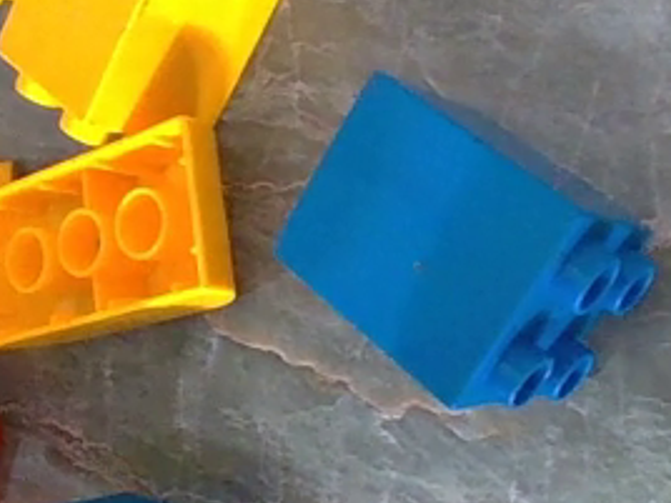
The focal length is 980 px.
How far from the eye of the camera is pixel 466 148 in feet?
0.426

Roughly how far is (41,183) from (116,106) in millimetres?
28

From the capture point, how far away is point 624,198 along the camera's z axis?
5.88 inches

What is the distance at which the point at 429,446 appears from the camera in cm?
16.6

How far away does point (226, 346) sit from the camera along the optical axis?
0.632ft

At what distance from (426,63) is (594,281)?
58 millimetres

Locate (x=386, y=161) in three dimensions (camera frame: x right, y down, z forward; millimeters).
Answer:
(7, -13, 137)

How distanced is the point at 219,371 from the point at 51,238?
1.66 inches

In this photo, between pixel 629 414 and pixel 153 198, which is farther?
pixel 153 198

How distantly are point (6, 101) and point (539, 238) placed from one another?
158 mm

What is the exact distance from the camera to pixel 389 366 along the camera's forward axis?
172mm

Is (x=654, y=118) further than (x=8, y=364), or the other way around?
(x=8, y=364)

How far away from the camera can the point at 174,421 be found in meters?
0.200

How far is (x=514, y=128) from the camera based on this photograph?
0.526 feet

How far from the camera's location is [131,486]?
0.206 metres

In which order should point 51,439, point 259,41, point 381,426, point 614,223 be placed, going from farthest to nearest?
point 51,439
point 259,41
point 381,426
point 614,223

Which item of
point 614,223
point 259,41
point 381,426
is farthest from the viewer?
point 259,41

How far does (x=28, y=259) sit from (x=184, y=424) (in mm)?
46

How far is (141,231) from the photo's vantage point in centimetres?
17.9

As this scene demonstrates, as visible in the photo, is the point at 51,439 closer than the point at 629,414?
No

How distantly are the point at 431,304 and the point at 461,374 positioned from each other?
10 mm

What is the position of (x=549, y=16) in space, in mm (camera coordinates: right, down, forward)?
(35, -38, 158)

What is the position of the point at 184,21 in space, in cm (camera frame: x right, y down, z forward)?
(-2.7, -4.1, 17.6)
